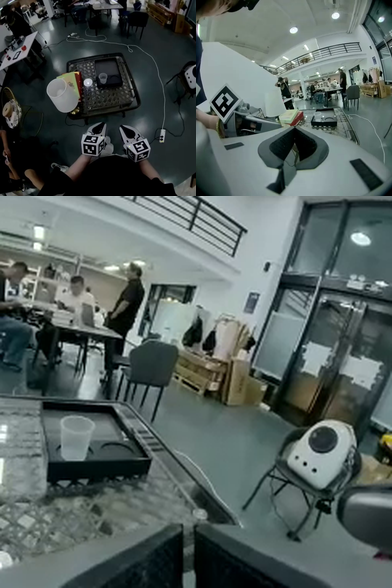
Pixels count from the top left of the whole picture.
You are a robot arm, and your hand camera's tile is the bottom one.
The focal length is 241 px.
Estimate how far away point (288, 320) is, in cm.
445.2
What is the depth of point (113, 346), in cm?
238.0
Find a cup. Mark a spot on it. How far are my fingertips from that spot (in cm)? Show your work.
Where the fingertips would meet: at (195, 519), depth ≈ 11.0 cm
Cup: at (79, 439), depth ≈ 43.9 cm
Forward = object depth - fingertip depth = 43.9 - 11.0 = 32.9 cm
Right of the fingertips ≈ -19.6 cm
Down from the fingertips ≈ 0.6 cm
Straight-line distance = √(forward² + right² + down²) = √(32.9² + (-19.6)² + 0.6²) = 38.3 cm
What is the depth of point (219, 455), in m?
2.252
